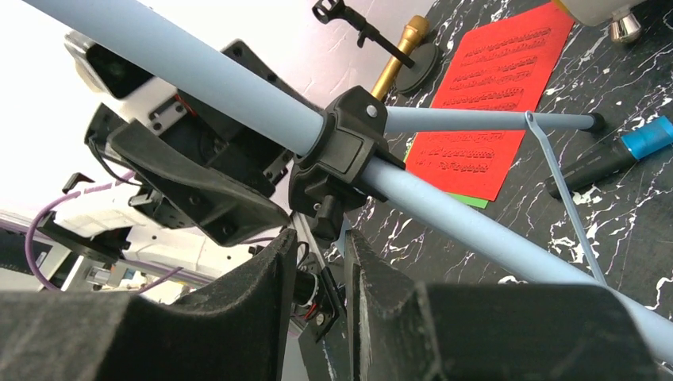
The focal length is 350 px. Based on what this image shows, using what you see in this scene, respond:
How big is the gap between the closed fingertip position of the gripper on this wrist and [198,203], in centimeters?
11.3

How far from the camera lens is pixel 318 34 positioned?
764mm

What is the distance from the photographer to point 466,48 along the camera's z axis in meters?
0.591

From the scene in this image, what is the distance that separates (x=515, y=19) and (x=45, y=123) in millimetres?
876

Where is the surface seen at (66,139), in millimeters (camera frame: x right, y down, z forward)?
(-557, -112, 699)

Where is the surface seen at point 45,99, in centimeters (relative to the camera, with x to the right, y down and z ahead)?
(-56.9, -18.4, 66.4)

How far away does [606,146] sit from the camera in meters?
0.311

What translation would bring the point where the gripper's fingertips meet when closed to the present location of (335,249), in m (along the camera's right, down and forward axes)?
(0.004, 0.090, 0.518)

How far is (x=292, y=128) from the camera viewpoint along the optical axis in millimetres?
139

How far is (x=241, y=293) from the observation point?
80mm

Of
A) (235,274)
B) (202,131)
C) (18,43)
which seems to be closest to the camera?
(235,274)

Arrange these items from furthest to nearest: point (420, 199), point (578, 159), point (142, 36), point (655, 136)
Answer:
point (578, 159) > point (655, 136) > point (420, 199) > point (142, 36)

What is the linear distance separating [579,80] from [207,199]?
0.410 meters

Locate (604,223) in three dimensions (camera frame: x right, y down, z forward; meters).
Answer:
(0.235, 0.026, 0.299)

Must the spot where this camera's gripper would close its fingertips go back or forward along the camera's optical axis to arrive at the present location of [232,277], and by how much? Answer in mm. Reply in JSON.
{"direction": "back", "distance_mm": 58}

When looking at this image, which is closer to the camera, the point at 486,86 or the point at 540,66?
the point at 540,66

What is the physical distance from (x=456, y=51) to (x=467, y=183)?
0.290 m

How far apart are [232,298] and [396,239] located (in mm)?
469

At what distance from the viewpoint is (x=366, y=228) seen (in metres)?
0.612

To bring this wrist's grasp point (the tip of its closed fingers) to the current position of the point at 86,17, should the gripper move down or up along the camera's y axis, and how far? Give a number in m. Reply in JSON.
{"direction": "up", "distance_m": 0.074}

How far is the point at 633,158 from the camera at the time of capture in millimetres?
293

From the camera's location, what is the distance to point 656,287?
253 millimetres

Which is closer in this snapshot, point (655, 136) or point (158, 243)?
point (655, 136)

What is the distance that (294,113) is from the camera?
0.139m

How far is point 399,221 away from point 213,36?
1.761ft

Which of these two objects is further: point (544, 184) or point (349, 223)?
point (349, 223)

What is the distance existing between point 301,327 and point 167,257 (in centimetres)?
27.6
